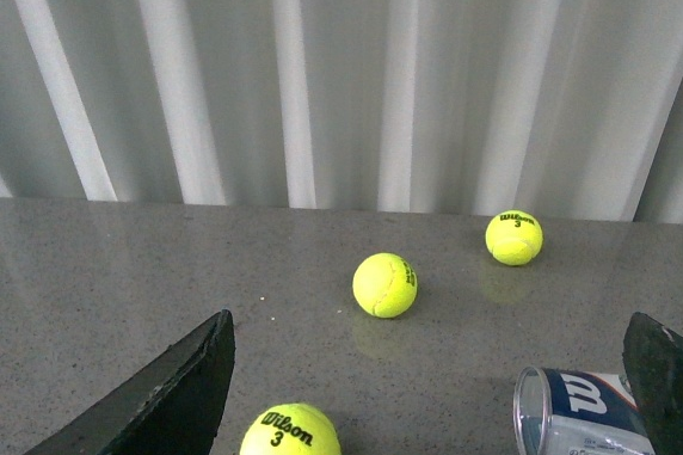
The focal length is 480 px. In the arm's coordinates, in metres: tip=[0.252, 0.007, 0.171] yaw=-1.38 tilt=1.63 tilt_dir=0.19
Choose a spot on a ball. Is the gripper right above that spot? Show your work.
Ball: at (290, 454)
Going straight down, the gripper lands: below the image
Offset right in the image ≈ -0.061 m
Offset up in the image ≈ 0.131 m
Image right, in the arm's axes = (cos(yaw), sin(yaw)) = (cos(-1.38), sin(-1.38)) = (0.190, -0.982)
Image up, in the arm's axes = (-sin(yaw), cos(yaw)) = (0.982, 0.190)
Move = offset right × image right + offset up × image up = -0.061 × (0.190, -0.982) + 0.131 × (0.982, 0.190) = (0.117, 0.085) m
New position = tip + move = (0.252, 0.007) + (0.117, 0.085) = (0.369, 0.092) m
Distance to move = √(0.117² + 0.085²) = 0.145 m
Lined up (within 0.02 m)? 0.145 ≥ 0.02, so no
